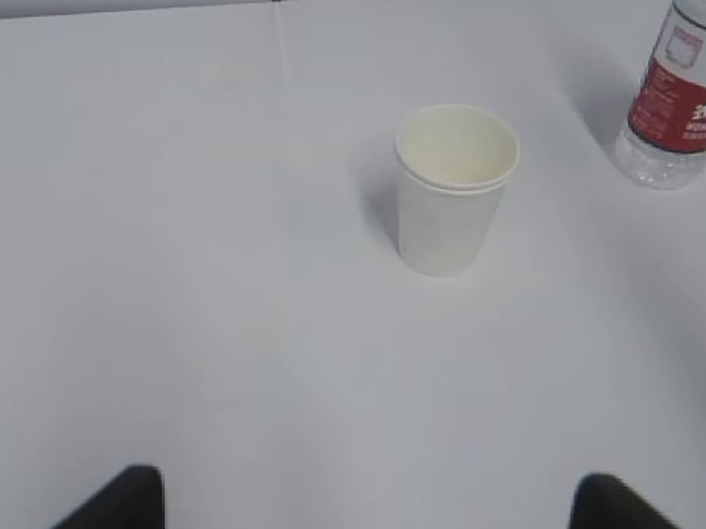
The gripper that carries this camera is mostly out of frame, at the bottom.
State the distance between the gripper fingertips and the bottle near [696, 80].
15.6 in.
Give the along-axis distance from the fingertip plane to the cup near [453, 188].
11.1 in.
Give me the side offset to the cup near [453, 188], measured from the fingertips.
Right 1.8 in.
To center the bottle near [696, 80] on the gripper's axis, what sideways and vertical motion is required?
Right 7.3 in; up 1.5 in.
